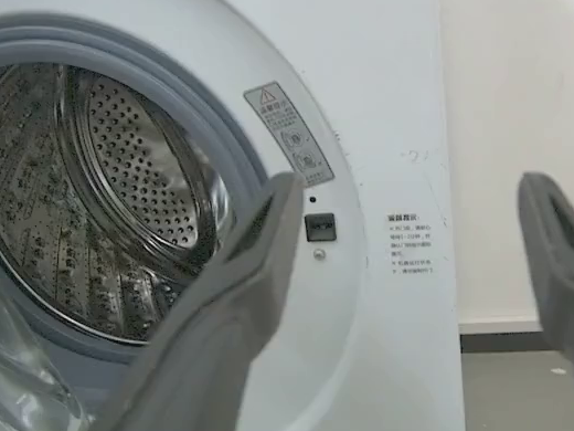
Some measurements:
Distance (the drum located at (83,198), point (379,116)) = 22.4 inches
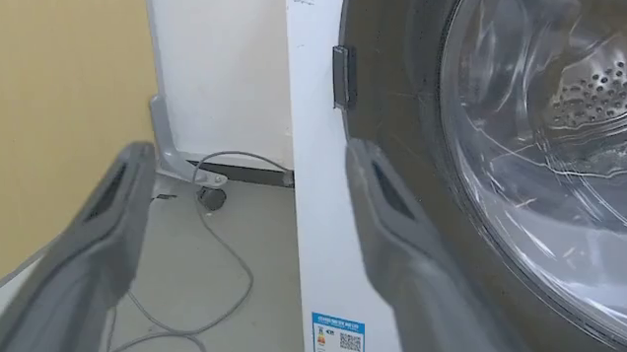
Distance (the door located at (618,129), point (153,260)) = 33.1 inches
